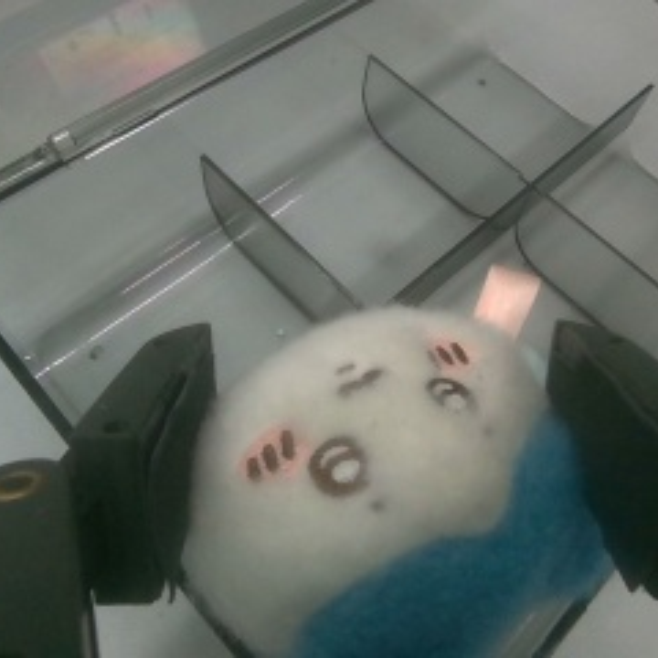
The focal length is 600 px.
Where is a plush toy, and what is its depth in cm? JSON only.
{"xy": [393, 527], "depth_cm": 6.6}
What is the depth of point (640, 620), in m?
0.133
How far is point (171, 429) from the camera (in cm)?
7.0
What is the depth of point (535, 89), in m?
0.202
